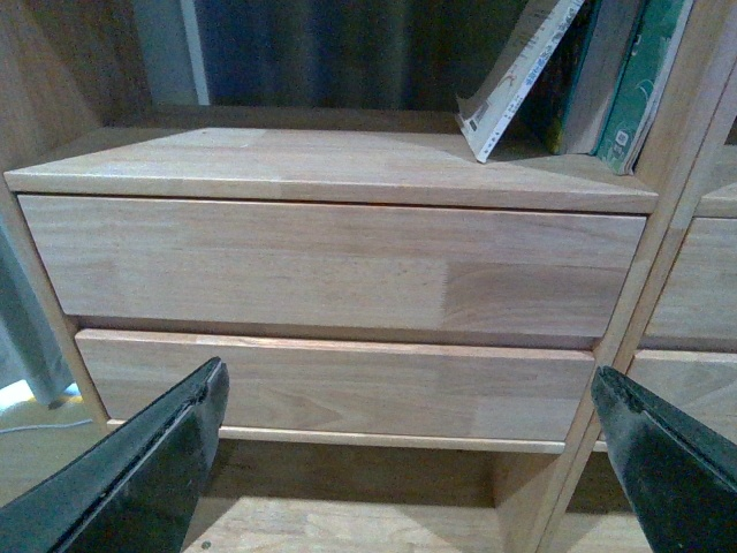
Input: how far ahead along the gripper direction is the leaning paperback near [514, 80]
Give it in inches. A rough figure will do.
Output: Estimated 15 in.
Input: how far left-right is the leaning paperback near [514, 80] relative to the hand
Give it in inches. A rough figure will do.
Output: 5 in to the right, approximately.
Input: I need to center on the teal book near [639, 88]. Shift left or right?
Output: Right for the teal book near [639, 88].
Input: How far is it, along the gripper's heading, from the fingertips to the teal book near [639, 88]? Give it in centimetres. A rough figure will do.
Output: 35 cm more.
